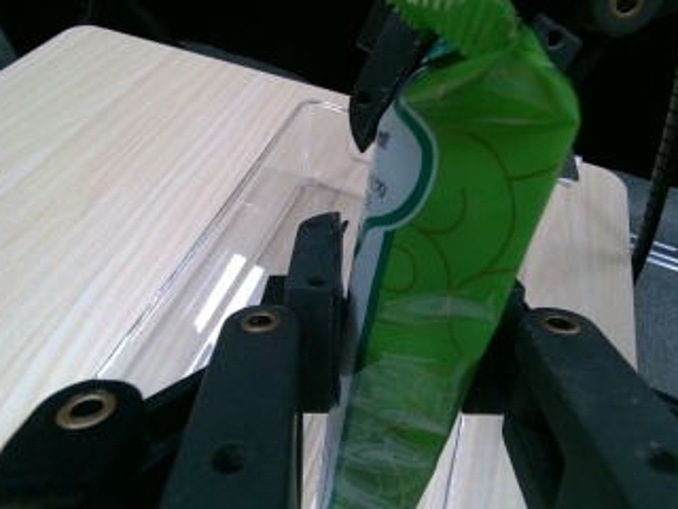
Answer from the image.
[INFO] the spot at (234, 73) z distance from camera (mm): 480
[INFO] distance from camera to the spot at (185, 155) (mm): 399
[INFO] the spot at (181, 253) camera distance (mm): 338
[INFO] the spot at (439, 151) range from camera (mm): 61
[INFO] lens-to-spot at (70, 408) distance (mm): 61
